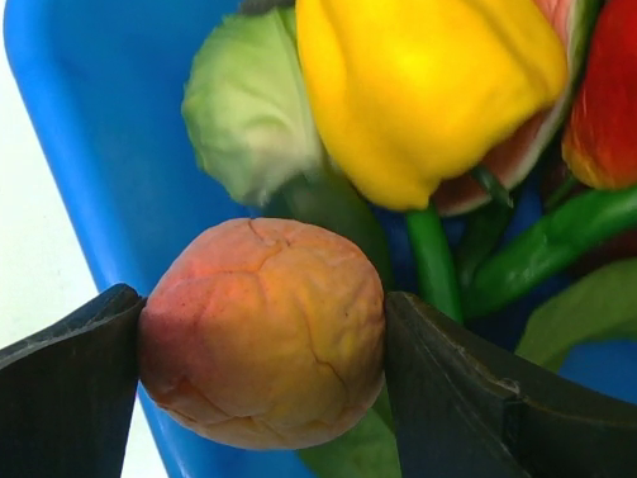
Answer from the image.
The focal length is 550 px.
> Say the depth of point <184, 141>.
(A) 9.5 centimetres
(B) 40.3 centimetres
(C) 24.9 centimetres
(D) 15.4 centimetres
(C) 24.9 centimetres
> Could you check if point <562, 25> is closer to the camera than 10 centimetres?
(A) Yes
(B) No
(B) No
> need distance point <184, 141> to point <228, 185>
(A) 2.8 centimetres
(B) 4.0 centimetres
(B) 4.0 centimetres
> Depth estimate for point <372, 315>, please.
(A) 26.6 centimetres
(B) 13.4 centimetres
(B) 13.4 centimetres
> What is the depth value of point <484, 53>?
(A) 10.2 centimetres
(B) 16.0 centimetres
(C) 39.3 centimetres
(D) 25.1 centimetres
(B) 16.0 centimetres
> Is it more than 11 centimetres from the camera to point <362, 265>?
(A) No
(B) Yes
(B) Yes
